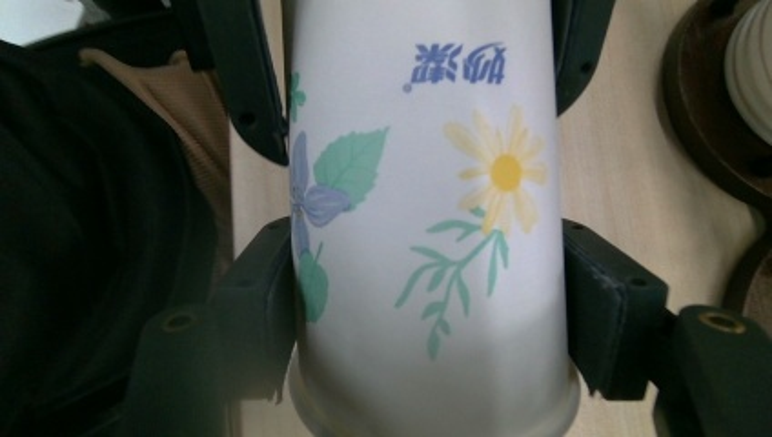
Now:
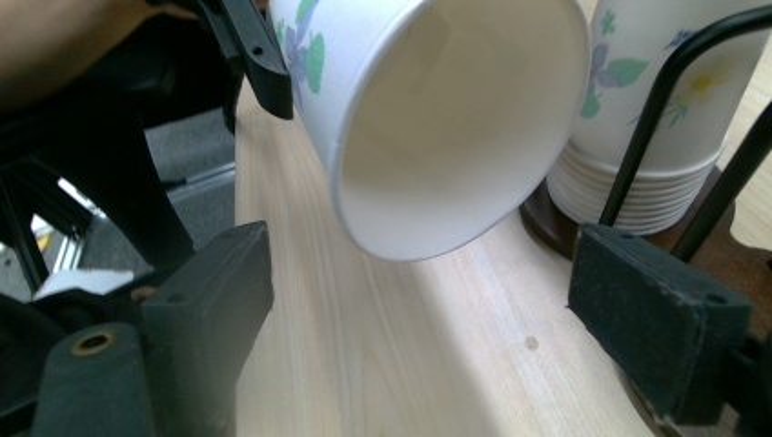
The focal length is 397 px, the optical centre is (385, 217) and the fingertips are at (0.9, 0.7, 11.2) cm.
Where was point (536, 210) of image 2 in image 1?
[690, 93]
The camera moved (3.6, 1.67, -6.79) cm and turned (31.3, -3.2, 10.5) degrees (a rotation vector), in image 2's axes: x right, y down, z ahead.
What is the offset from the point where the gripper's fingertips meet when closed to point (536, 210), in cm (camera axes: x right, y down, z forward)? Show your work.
Match in image 1: (690, 93)
Lens distortion: small
Without the rotation = (690, 93) rotated by (-31.3, 3.2, -10.5) degrees = (701, 258)
Disparity in x = 701 − 536 = 165 px
Pixels from centre = 701 − 385 = 316 px
Depth = (focal length × move right − pixels from centre × move ahead) / disparity = (397 × 3.6 − 316 × (-6.79)) / 165 = (1429.2 − (-2145.64)) / 165 = 3574.84 / 165 = 21.7 cm
Right of the camera = (x − centre x) × depth / focal length = (536 − 385) × 21.7 / 397 = 8.3 cm
Down from the camera = (y − centre y) × depth / focal length = (210 − 217) × 21.7 / 397 = -0.4 cm
From the fingertips = (right, down, depth) − fingertips = (8.3, -0.4, 21.7) − (0.9, 0.7, 11.2) = (7.4, -1.1, 10.5) cm
Is that point where the fingertips would close? no
